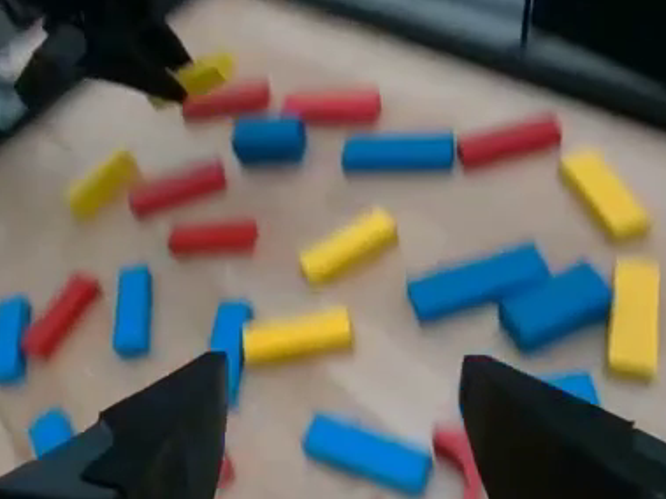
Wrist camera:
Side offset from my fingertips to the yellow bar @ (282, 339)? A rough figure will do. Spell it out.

two centimetres left

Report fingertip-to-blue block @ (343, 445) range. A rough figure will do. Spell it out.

twenty-five centimetres

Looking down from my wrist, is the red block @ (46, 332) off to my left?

yes

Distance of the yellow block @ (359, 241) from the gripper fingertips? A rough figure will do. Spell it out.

thirty-two centimetres

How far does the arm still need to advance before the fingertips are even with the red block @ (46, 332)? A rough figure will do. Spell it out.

thirty-two centimetres

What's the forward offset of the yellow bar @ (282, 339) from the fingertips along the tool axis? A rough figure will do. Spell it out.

twenty-six centimetres

